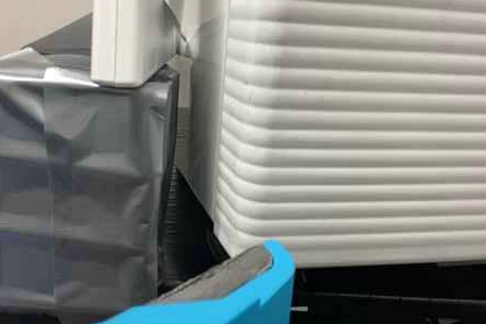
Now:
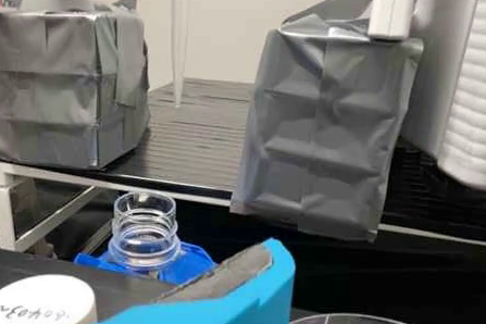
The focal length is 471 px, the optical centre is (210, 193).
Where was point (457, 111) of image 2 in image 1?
[222, 170]
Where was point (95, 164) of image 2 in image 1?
out of view
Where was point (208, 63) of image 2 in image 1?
hidden
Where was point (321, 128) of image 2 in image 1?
[60, 200]
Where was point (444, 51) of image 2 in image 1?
[210, 93]
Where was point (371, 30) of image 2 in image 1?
[94, 75]
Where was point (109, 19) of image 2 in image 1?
out of view
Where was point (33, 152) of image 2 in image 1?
out of view
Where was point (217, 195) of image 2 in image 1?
out of view
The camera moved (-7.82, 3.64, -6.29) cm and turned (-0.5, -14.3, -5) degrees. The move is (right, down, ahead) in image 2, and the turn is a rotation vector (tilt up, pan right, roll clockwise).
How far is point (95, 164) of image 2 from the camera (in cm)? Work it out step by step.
In image 1: out of view, so can't triangulate
Depth by eye: about 35.8 cm
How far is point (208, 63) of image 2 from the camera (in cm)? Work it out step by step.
In image 1: hidden, so can't triangulate
Depth by eye: about 79.8 cm
